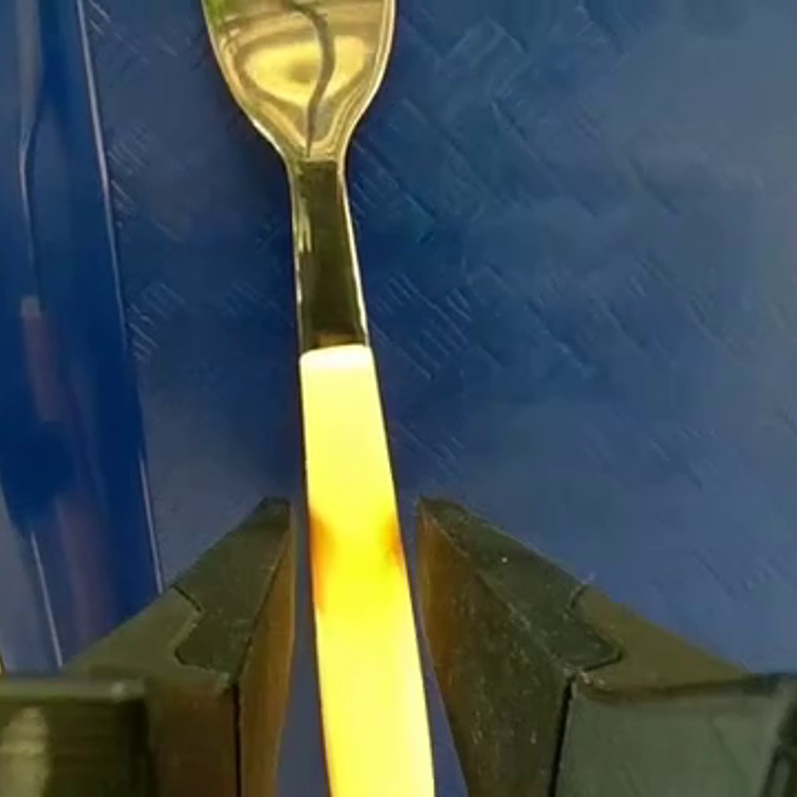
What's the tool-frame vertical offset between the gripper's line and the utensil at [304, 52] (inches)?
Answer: up by 2.6 inches
